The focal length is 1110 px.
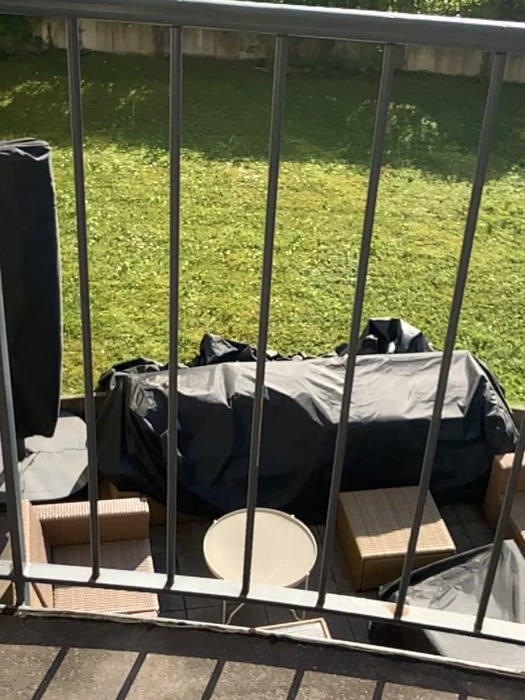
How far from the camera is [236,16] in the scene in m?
1.33

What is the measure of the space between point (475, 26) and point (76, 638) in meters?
1.12

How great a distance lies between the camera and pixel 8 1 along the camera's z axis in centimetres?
135

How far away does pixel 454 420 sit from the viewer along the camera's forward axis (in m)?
1.59

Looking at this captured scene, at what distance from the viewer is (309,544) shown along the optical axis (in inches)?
72.2

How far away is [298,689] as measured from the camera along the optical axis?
1.74m

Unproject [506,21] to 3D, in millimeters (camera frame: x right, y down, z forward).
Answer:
(282, -380, 1298)

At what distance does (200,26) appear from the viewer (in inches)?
52.4

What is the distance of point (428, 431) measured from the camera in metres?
1.59

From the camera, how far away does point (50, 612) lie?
5.98ft

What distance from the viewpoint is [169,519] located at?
1.80 meters

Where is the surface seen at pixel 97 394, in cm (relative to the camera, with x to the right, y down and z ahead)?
(-25, 7, 163)

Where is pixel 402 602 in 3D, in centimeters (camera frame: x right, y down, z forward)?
(23, 42, 186)

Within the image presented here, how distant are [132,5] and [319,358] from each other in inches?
23.7
